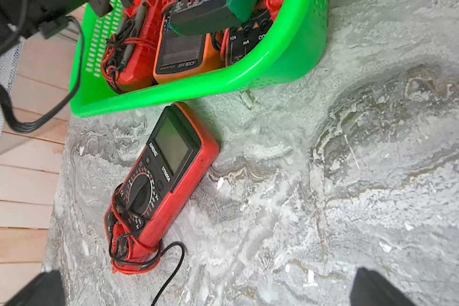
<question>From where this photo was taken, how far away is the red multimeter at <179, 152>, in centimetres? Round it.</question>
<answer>34 centimetres</answer>
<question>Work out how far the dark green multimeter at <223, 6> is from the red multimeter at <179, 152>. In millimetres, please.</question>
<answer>168 millimetres</answer>
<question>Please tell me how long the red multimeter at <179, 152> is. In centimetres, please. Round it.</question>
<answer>19 centimetres</answer>
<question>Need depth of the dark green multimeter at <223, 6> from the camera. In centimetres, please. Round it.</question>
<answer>22 centimetres</answer>
